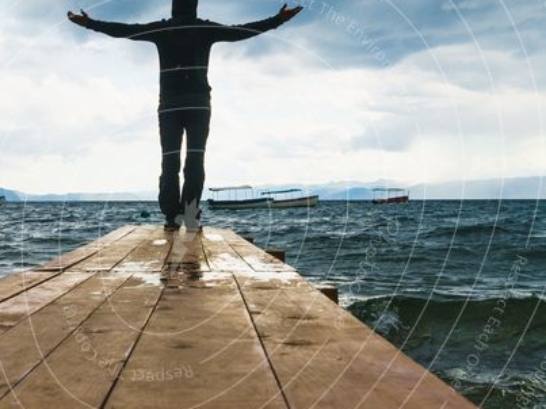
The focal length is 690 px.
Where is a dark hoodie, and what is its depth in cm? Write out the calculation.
Pixel: (184, 46)
Endpoints: (91, 30), (279, 25)
Size in pixels = √((279 − 91)² + (30 − 25)²) = 188 px
Actual size ≈ 136.2 cm
Depth = focal length × actual size ÷ size in pixels = 690 × 136.2 ÷ 188 = 499.9 cm
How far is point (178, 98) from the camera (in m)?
4.981
